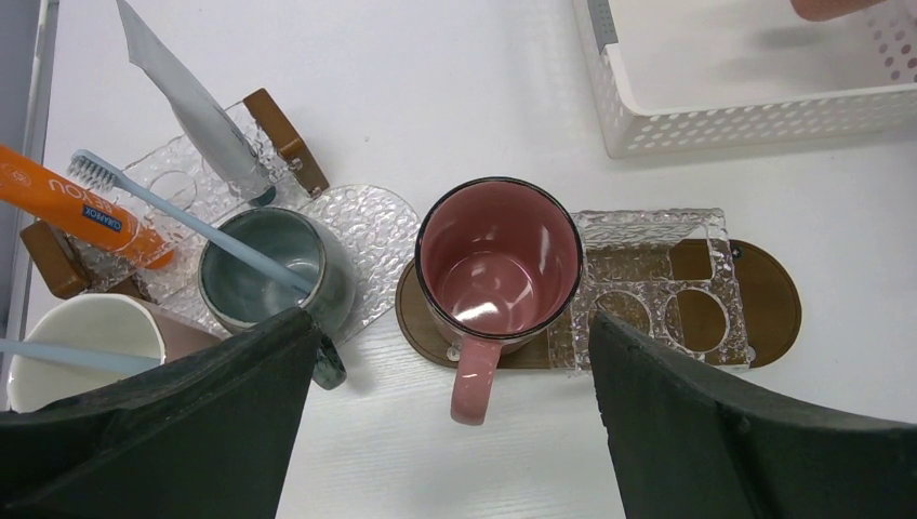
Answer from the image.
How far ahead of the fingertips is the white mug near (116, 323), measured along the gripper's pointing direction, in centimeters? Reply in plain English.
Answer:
The forward distance from the fingertips along the tool axis to the white mug near (116, 323) is 6.4 cm.
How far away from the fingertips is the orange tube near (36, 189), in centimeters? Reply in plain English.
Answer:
Right now, the orange tube near (36, 189) is 26.5 cm from the gripper tips.
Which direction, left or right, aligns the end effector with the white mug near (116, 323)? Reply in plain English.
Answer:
To reach the white mug near (116, 323), the hand has to go left.
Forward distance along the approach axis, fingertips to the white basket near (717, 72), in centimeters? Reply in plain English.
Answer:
The forward distance from the fingertips along the tool axis to the white basket near (717, 72) is 34.2 cm.
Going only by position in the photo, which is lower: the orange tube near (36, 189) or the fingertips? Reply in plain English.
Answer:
In the photo, the fingertips appear lower than the orange tube near (36, 189).
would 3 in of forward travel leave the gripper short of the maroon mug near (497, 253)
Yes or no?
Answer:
Yes.
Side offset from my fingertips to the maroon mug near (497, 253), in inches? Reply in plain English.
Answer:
With respect to the gripper tips, the lateral displacement of the maroon mug near (497, 253) is 1.1 in to the right.
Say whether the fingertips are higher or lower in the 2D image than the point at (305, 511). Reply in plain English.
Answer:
In the 2D image, the fingertips appear higher than the point at (305, 511).
